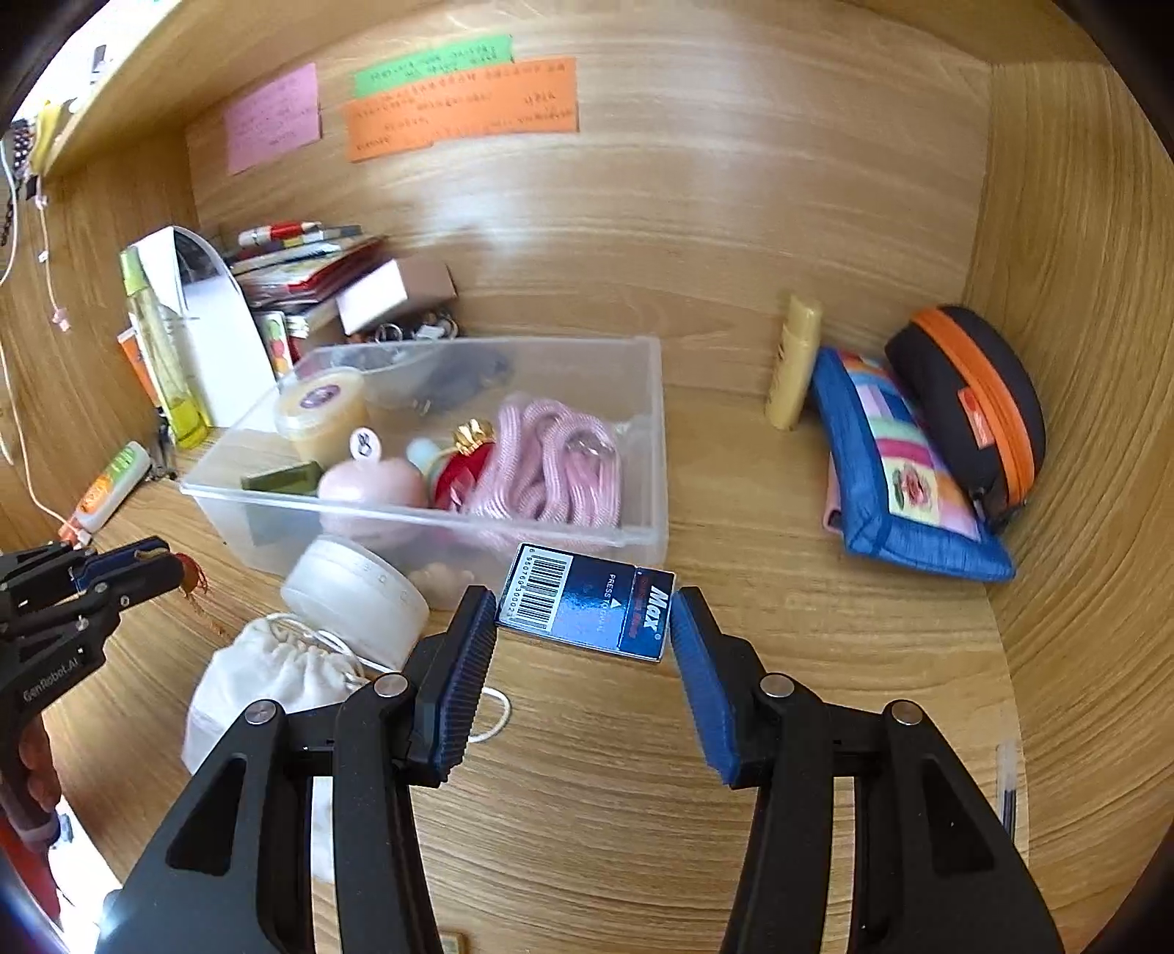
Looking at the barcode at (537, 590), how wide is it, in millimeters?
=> 14 mm
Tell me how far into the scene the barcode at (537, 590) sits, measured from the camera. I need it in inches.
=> 4.7 in
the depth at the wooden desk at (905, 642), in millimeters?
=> 187 mm
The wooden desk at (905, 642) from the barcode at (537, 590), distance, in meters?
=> 0.205 m
